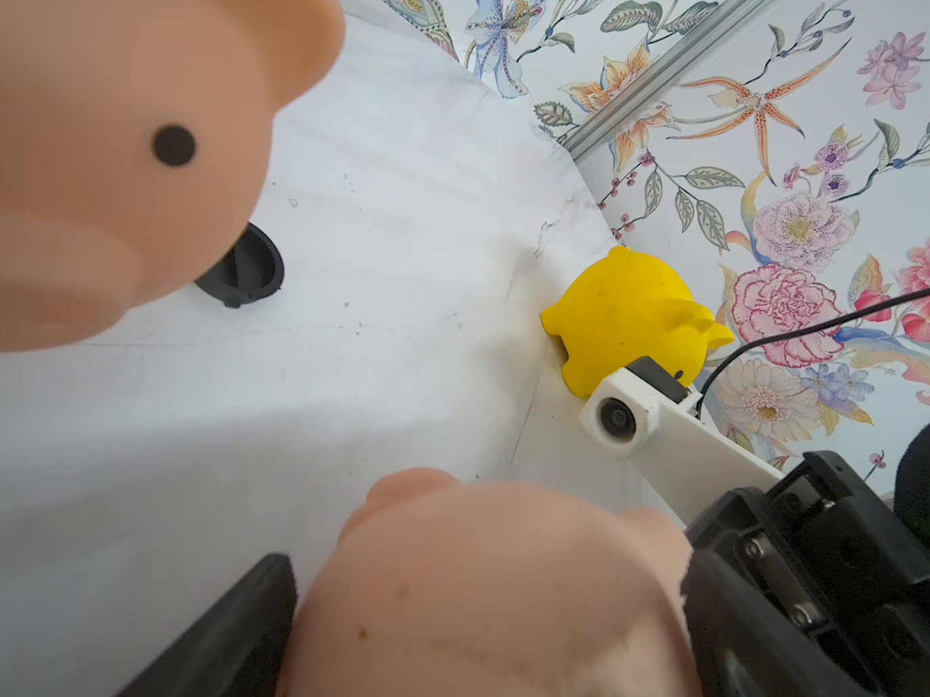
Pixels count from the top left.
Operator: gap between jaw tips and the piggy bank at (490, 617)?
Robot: About 0.9 in straight-line.
